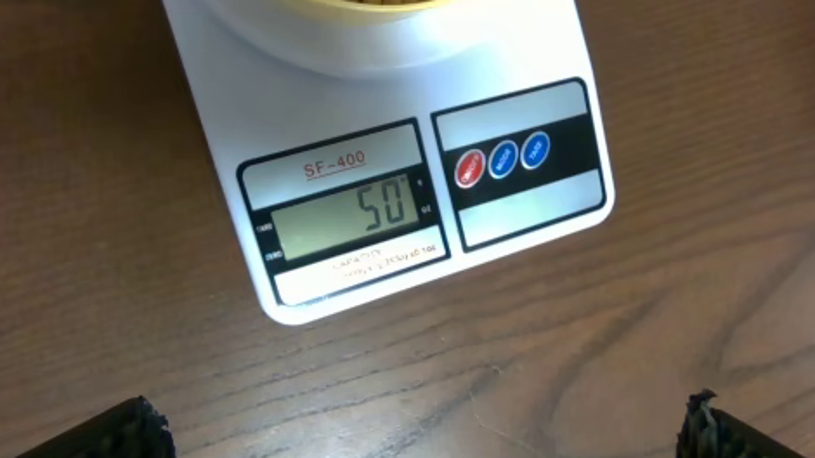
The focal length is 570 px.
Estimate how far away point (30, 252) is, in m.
0.196
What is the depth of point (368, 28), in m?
0.179
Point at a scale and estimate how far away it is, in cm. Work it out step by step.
Location: (406, 172)
Edge pixels: (206, 131), (576, 14)
Size in the image = √((576 - 206)² + (131 - 14)²) = 388 px
Actual size ≈ 15.0 cm
Depth = focal length · actual size / size in the image = 570 · 15.0 / 388 = 22.0 cm
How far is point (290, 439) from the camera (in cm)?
22.1
